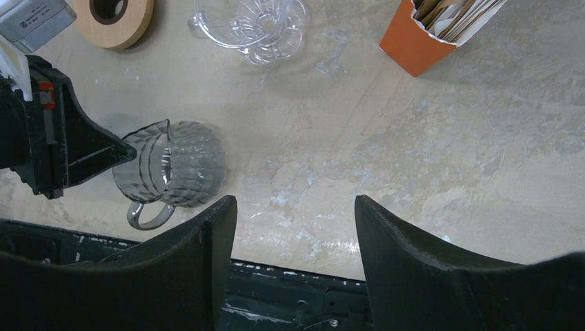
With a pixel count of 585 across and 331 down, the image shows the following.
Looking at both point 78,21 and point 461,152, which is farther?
point 78,21

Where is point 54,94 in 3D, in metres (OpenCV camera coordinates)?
(-0.176, -0.055, 0.214)

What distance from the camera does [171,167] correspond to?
30.7 cm

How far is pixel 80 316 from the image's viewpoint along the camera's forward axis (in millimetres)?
48

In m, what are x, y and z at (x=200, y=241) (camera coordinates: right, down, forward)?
(-0.031, 0.022, 0.094)

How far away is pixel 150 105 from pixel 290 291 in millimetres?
310

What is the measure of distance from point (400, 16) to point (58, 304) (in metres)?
0.261

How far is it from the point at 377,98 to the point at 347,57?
59mm

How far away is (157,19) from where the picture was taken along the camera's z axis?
0.403 metres

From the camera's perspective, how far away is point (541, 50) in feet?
0.980

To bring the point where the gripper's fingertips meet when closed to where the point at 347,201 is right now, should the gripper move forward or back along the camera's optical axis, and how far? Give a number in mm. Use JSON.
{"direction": "forward", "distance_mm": 202}

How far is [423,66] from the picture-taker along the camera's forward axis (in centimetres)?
28.2

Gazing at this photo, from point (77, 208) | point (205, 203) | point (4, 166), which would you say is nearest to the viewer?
point (4, 166)

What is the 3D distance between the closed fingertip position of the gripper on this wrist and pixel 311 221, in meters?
0.219

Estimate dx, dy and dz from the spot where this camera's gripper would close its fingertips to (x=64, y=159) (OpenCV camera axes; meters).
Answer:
(-0.191, -0.024, 0.094)

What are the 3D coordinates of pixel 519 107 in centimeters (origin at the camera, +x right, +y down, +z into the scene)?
(22.8, -6.5, 30.5)

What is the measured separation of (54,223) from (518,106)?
64.5 centimetres

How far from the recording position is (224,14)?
1.245ft

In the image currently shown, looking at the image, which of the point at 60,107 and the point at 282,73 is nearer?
the point at 60,107

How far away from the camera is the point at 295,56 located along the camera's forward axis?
359mm

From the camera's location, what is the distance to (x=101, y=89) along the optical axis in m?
0.430

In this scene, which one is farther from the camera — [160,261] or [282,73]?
[282,73]

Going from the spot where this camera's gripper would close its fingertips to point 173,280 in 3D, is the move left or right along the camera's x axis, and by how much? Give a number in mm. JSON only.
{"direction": "left", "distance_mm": 30}

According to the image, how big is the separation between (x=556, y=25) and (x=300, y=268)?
375 millimetres

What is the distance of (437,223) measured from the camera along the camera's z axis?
0.329 metres

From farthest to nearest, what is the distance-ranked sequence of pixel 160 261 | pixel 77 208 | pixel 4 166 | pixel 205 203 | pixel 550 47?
pixel 77 208 → pixel 205 203 → pixel 550 47 → pixel 4 166 → pixel 160 261

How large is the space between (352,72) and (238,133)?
0.158 meters
